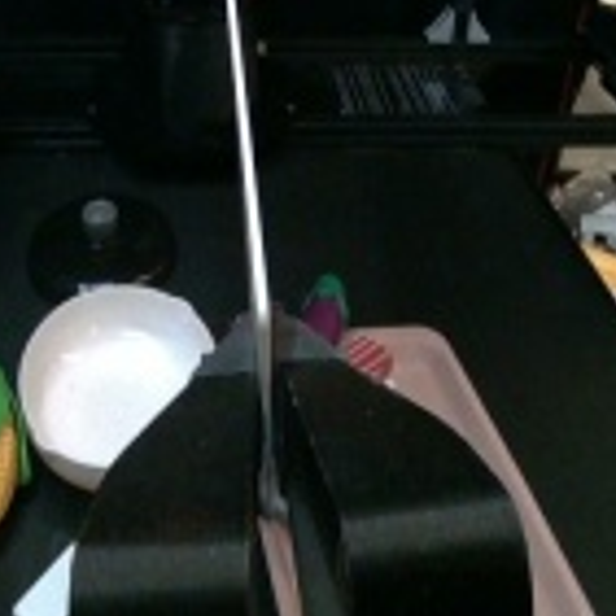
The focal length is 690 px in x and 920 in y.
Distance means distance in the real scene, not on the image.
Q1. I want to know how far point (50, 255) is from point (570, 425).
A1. About 389 mm.

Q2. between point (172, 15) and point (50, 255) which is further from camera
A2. Point (172, 15).

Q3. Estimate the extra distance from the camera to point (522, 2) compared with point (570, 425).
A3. About 399 mm.

